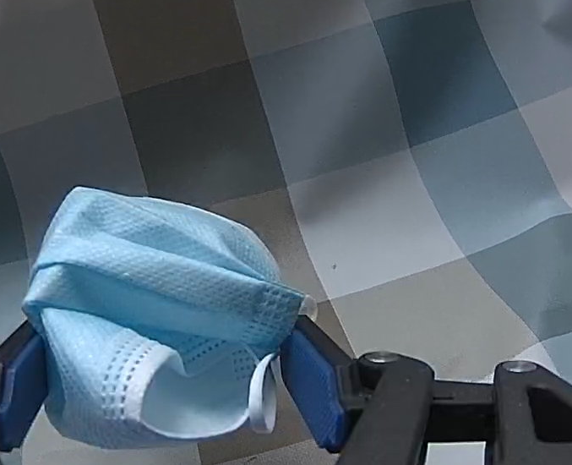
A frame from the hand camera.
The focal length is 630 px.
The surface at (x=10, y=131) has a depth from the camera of 11 inches.
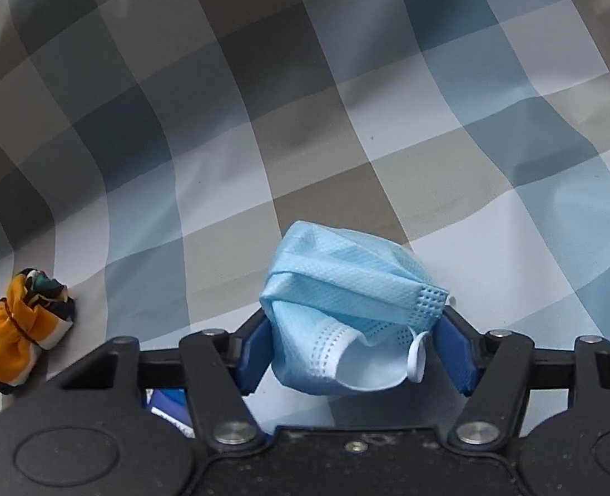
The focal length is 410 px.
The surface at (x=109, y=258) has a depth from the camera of 10 inches.
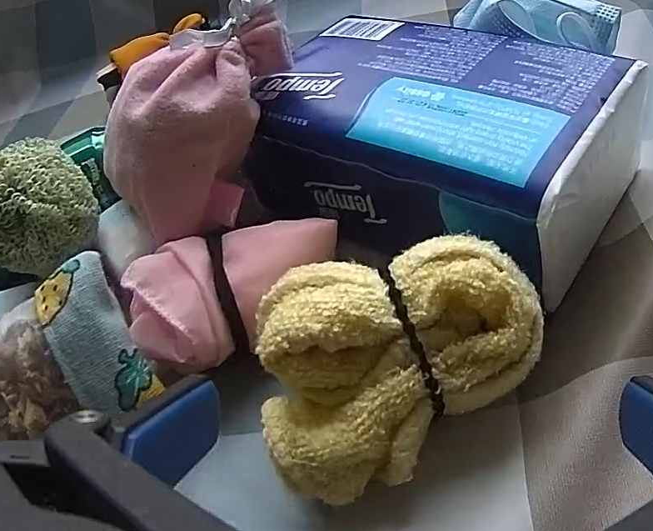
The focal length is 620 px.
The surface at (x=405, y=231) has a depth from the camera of 9 inches.
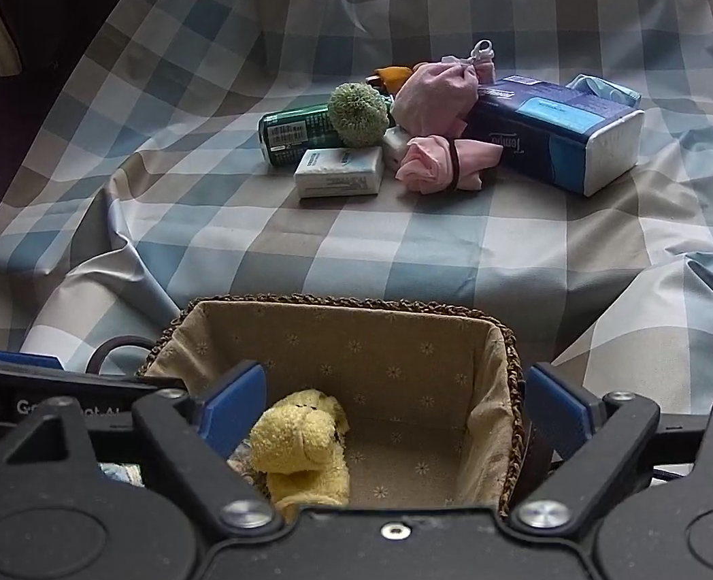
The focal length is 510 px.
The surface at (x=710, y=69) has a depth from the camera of 21 inches.
